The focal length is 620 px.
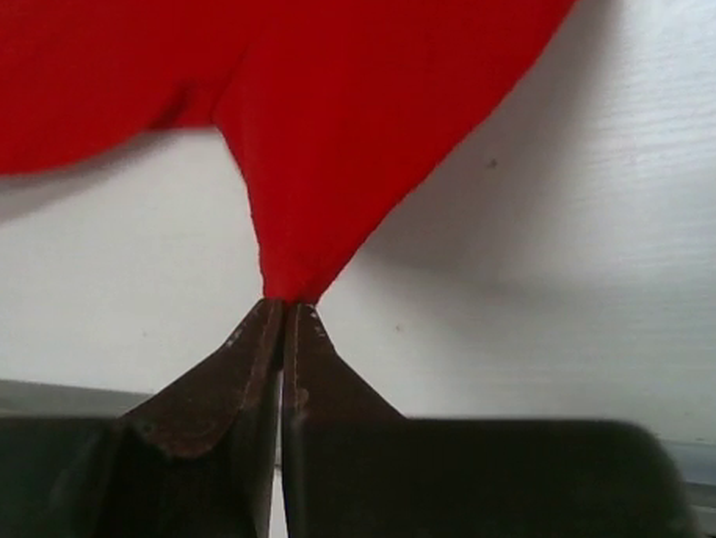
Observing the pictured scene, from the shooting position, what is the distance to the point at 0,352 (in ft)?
1.412

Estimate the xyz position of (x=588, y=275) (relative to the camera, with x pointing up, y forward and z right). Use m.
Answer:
(-0.002, 0.223, 0.081)

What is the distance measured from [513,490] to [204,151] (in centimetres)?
29.2

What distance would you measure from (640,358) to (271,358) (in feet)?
0.512

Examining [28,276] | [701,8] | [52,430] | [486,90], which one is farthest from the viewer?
[28,276]

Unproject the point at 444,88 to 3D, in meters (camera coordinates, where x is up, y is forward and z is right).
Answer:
(0.067, 0.229, 0.032)

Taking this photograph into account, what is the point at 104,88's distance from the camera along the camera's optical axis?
0.309m

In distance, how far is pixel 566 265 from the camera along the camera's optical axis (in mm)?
226

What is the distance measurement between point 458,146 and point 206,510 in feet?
0.667

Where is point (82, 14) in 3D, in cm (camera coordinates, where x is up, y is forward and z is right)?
(13.3, 30.6, -14.5)

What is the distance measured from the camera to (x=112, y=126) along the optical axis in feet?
1.024

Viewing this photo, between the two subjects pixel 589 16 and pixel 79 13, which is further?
pixel 79 13

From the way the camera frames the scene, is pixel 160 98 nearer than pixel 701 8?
No

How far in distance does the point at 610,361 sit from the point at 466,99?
0.351 feet

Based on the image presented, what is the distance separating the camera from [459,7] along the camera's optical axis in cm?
22.2

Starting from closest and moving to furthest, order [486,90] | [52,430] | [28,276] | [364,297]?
1. [52,430]
2. [486,90]
3. [364,297]
4. [28,276]

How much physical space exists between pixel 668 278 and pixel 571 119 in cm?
6.2

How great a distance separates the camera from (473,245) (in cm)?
24.1

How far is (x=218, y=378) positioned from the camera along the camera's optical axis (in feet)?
0.309

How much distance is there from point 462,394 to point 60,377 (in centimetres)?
27.9

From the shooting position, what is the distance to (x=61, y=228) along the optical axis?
371 mm

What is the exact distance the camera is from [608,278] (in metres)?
0.219

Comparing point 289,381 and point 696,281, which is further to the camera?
point 696,281
